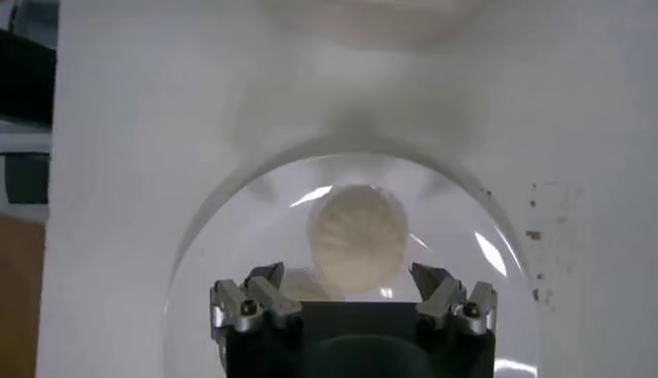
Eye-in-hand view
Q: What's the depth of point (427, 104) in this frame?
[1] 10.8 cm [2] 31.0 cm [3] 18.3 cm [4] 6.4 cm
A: [2] 31.0 cm
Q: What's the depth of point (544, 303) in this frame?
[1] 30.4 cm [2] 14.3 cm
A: [1] 30.4 cm
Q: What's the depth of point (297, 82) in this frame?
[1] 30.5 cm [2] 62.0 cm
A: [1] 30.5 cm
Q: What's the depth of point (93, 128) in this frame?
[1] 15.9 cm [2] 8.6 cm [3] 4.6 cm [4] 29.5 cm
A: [4] 29.5 cm
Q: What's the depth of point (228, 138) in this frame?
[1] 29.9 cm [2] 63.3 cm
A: [1] 29.9 cm
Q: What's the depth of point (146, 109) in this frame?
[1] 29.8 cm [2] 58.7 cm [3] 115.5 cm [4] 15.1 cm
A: [1] 29.8 cm
